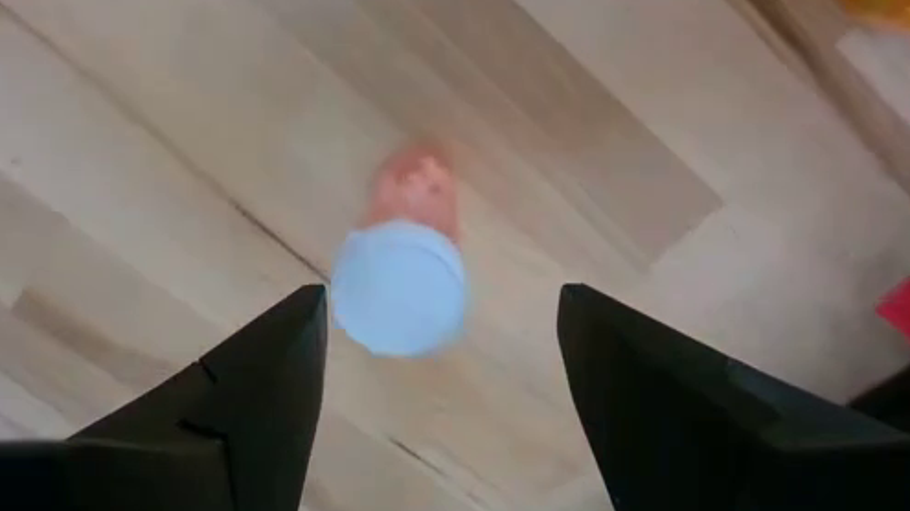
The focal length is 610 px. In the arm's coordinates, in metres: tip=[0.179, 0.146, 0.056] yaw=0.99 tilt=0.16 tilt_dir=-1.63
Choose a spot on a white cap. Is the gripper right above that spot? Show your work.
White cap: at (399, 282)
Going straight down, the gripper lands at: (457, 288)
Error right in the picture ≈ -0.012 m
Error up in the picture ≈ 0.002 m
Picture right, in the arm's axes = (cos(yaw), sin(yaw)) = (cos(0.99), sin(0.99)) = (0.549, 0.836)
Picture up, in the arm's axes = (-sin(yaw), cos(yaw)) = (-0.836, 0.549)
Move = error right · picture right + error up · picture up = -0.012 · (0.549, 0.836) + 0.002 · (-0.836, 0.549) = (-0.008, -0.009) m
Target = tip + move = (0.179, 0.146) + (-0.008, -0.009) = (0.171, 0.137) m
Distance to move = √((-0.008)² + (-0.009)²) = 0.012 m
Lined up (within 0.02 m)? 0.012 < 0.02, so yes
